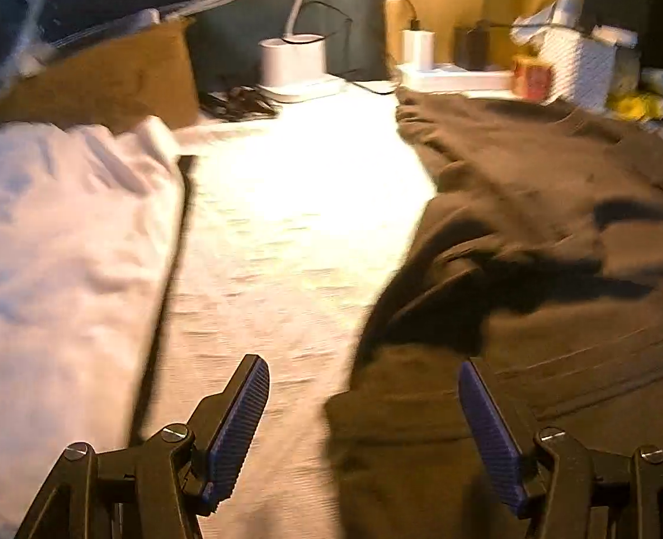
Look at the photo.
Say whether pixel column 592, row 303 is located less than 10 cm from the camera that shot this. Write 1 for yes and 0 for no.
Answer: 0
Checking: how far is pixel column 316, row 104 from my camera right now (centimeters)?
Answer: The distance from the camera to pixel column 316, row 104 is 40.2 cm.
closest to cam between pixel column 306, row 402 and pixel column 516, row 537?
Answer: Depth-wise, of pixel column 306, row 402 and pixel column 516, row 537, the nearer is pixel column 516, row 537.
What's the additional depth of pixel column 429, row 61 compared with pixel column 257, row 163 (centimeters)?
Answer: The range offset of pixel column 429, row 61 beyond pixel column 257, row 163 is 13.1 cm.
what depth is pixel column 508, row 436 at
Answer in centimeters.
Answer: The depth of pixel column 508, row 436 is 7.0 cm.
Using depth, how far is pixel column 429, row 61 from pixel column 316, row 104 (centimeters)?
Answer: In the real scene, pixel column 429, row 61 and pixel column 316, row 104 are separated by 17.7 cm, point to point.
